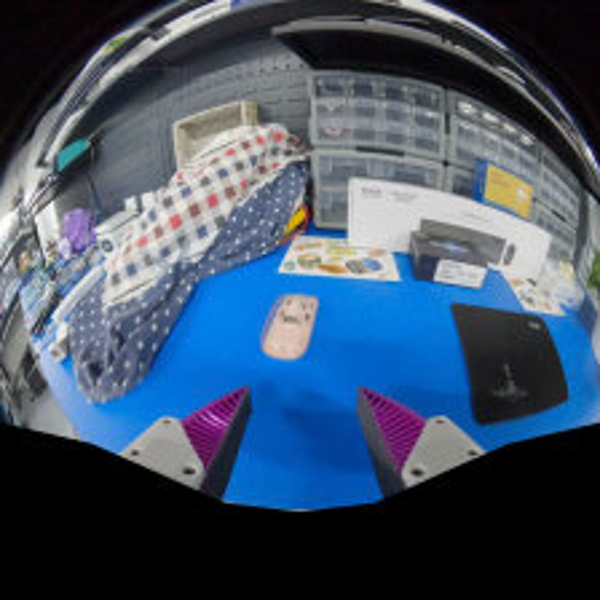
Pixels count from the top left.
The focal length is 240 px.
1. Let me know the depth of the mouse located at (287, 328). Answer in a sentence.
The mouse located at (287, 328) sits 28.0 cm from the camera.
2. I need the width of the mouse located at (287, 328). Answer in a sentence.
The real-world width of the mouse located at (287, 328) is close to 6.2 cm.
